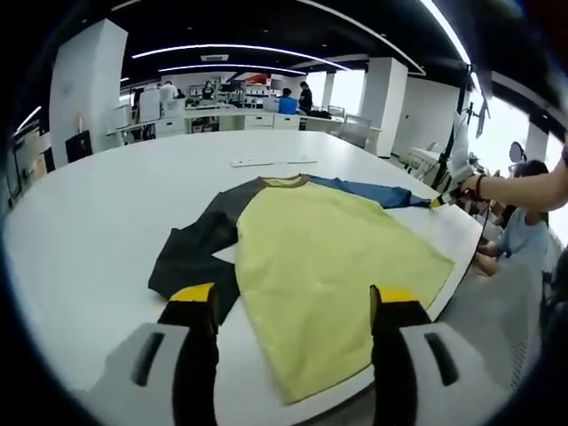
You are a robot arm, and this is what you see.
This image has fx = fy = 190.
Weighing the point at (425, 187) against the point at (318, 59) for camera distance, the nearer is the point at (425, 187).
The nearer to the camera, of the point at (411, 93) and the point at (329, 122), is the point at (329, 122).
Measured in 3D, the distance from the point at (411, 93) to the point at (318, 59) is 304 cm.
Measured from the camera, the point at (253, 274) is 22 cm away.
Between the point at (146, 175) and the point at (264, 113), the one more in the foreground is the point at (146, 175).
